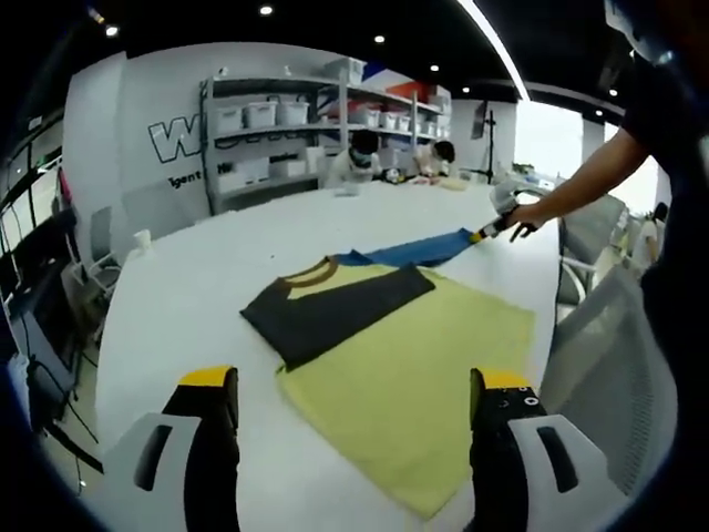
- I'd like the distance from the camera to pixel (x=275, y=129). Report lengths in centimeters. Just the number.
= 184
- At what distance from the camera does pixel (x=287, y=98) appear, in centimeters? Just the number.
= 232
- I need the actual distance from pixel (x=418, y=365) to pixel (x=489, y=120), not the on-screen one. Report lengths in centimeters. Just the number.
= 235
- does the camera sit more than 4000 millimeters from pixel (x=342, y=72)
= Nope.
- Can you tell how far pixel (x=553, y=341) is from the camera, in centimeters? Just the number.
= 28
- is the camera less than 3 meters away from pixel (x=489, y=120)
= Yep.
